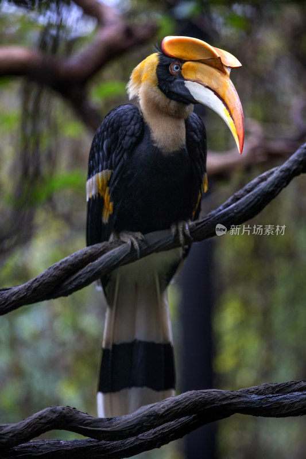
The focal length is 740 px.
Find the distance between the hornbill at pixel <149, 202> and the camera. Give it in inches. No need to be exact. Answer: 71 in
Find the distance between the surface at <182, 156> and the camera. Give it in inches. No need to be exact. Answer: 71 in
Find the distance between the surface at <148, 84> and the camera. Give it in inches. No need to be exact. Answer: 66 in
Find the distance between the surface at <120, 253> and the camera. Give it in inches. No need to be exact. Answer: 63 in
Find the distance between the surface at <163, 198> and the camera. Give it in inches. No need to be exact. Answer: 71 in
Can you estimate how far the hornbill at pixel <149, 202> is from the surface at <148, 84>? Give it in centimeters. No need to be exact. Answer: 29 cm
